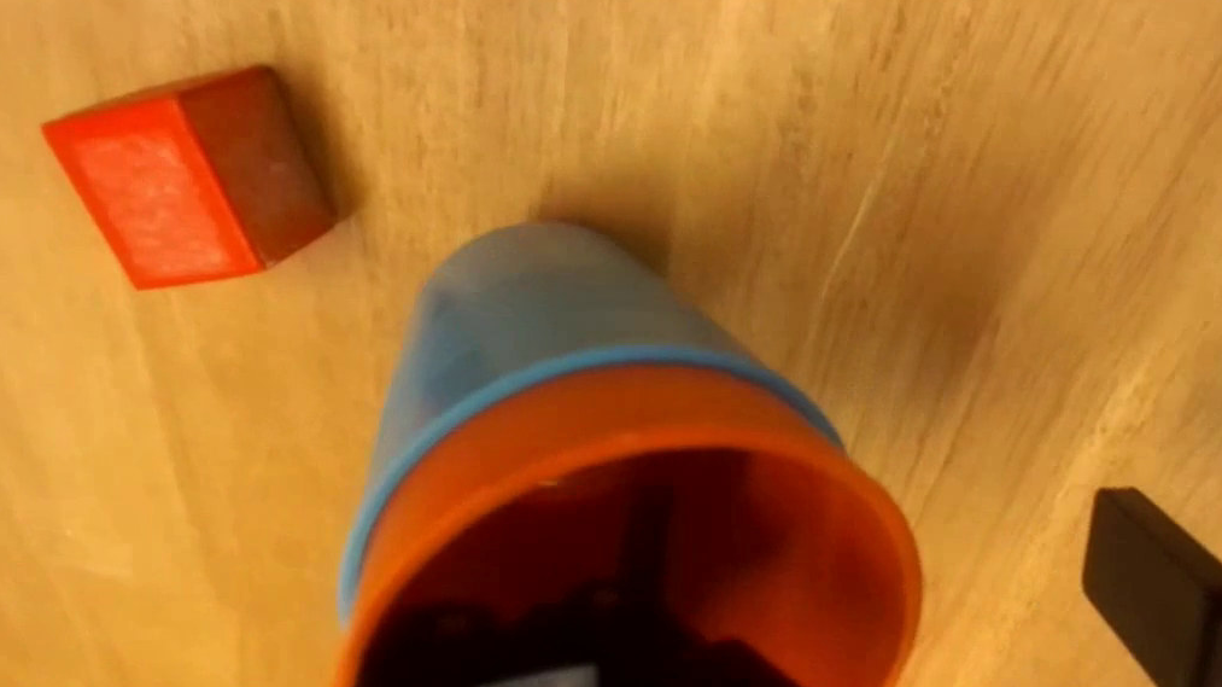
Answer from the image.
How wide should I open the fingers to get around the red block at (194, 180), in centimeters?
4.4
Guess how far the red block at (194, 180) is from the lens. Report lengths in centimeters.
17.4
